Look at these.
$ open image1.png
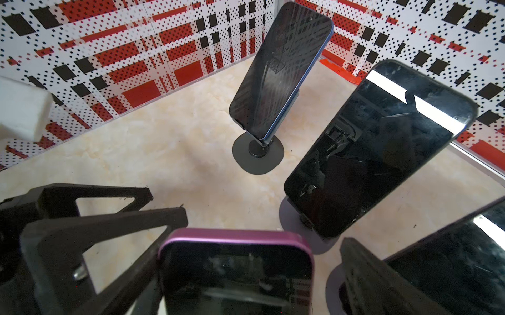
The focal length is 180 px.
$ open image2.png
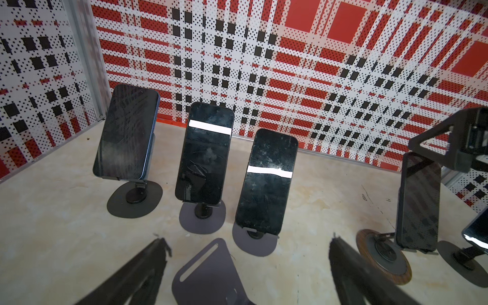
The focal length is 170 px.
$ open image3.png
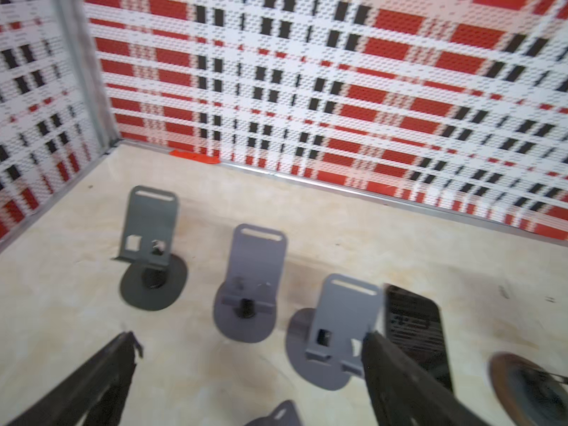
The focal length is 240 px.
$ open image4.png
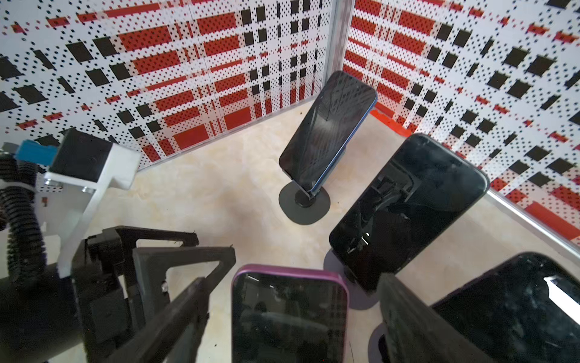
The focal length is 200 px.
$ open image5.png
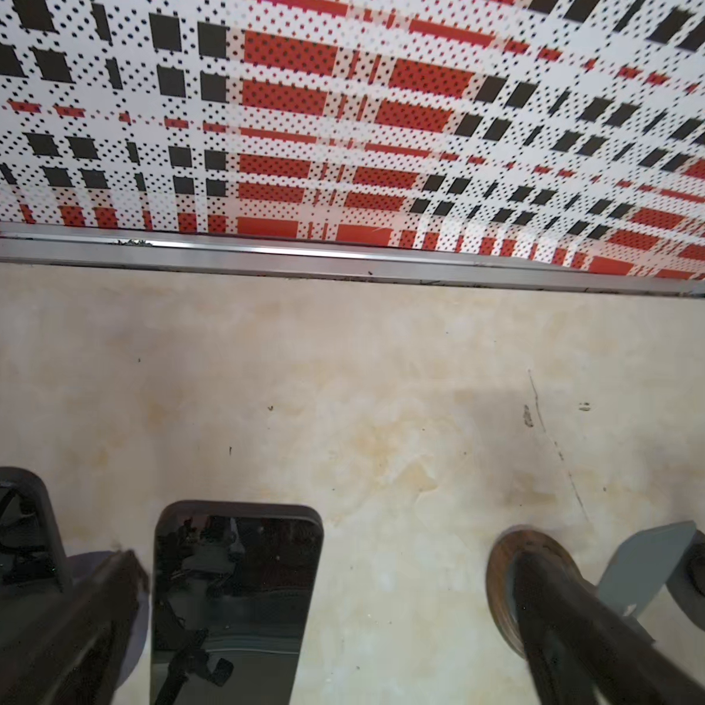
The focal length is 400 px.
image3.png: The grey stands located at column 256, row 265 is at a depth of twenty-six centimetres.
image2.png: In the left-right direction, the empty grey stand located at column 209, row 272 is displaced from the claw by four centimetres to the left.
